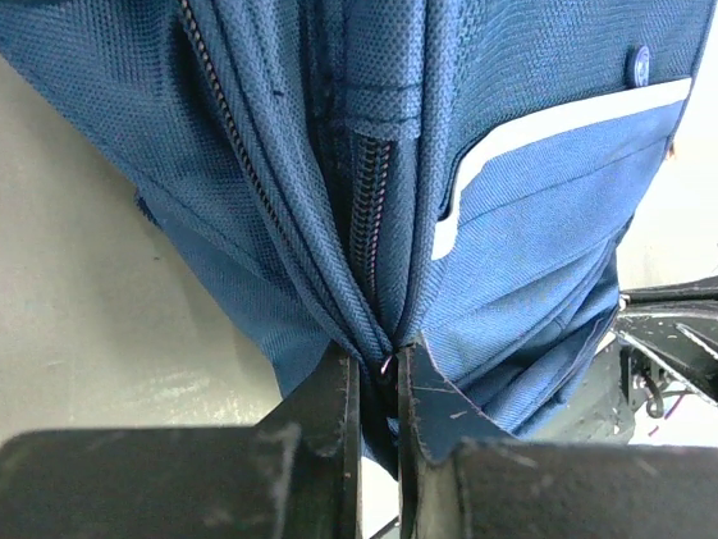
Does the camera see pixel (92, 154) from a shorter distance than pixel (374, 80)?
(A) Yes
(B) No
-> B
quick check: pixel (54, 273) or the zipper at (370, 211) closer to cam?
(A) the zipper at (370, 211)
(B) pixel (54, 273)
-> A
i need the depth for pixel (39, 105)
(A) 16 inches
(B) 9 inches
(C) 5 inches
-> C
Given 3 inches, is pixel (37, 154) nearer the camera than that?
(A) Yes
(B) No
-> B
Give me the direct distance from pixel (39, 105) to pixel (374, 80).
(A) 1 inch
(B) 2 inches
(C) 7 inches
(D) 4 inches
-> D
